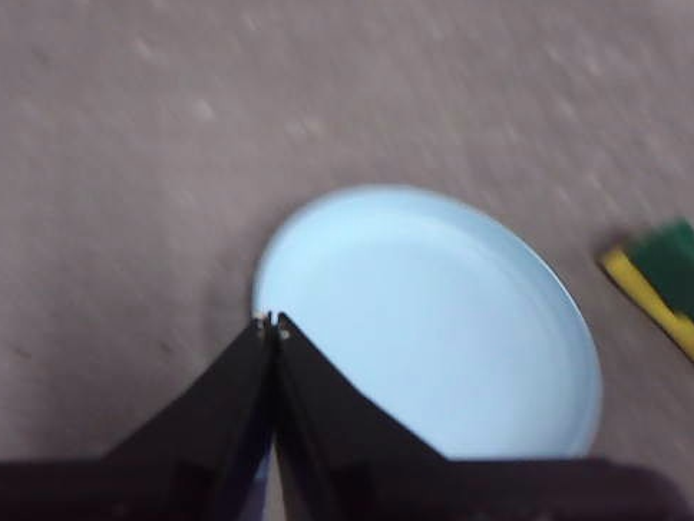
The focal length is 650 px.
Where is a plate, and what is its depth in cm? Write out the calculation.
Location: (443, 317)
Edge pixels: (301, 209), (594, 432)
Span in pixels = sqrt((594 - 301)**2 + (432 - 209)**2) = 368 px
True span ~ 21.0 cm
Depth = focal length * true span / span in pixels = 650 * 21.0 / 368 = 37.1 cm
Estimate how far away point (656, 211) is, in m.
0.516
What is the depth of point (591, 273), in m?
0.461
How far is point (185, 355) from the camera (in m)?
0.361
